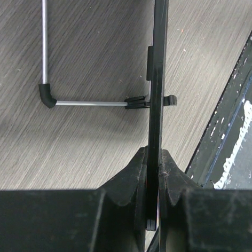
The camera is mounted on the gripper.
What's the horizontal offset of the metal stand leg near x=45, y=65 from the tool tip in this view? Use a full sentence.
To be in line with the metal stand leg near x=45, y=65, the fingertips should slide 0.109 meters to the left.
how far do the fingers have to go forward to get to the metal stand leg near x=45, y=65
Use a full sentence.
In the pointing direction, the distance still to close between the jaws and the metal stand leg near x=45, y=65 is 0.114 meters.
